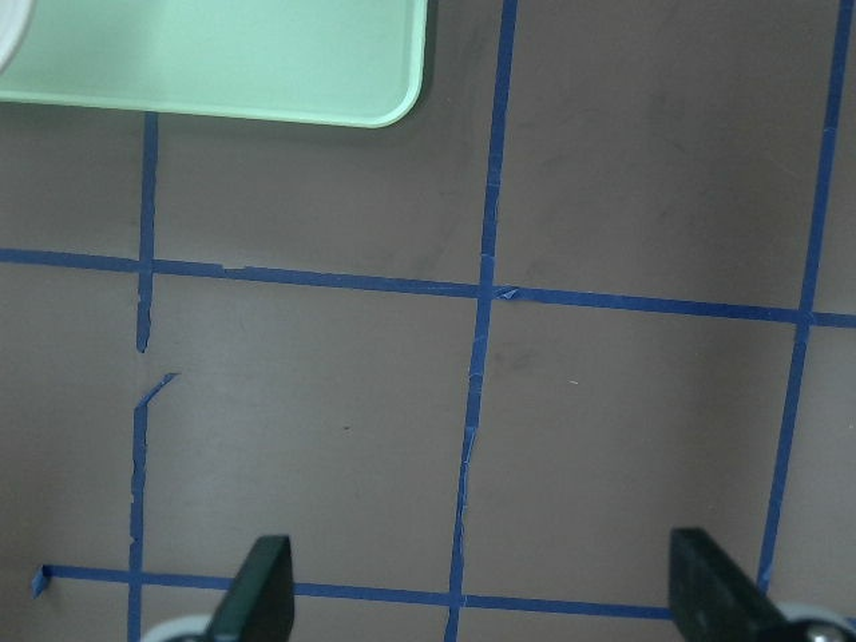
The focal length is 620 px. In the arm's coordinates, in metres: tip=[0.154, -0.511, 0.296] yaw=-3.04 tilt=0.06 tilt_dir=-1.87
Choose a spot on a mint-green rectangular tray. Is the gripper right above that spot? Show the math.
Mint-green rectangular tray: at (304, 60)
Spot straight below the gripper: (441, 381)
Error right in the image ≈ -0.091 m
Error up in the image ≈ 0.225 m
Image right, in the arm's axes = (cos(yaw), sin(yaw)) = (cos(-3.04), sin(-3.04)) = (-0.995, -0.101)
Image up, in the arm's axes = (-sin(yaw), cos(yaw)) = (0.101, -0.995)
Move = error right * image right + error up * image up = -0.091 * (-0.995, -0.101) + 0.225 * (0.101, -0.995) = (0.113, -0.215) m
Target = tip + move = (0.154, -0.511) + (0.113, -0.215) = (0.267, -0.726) m
Length of the move = sqrt(0.113^2 + (-0.215)^2) = 0.243 m
Lined up (within 0.02 m)? 0.243 >= 0.02, so no
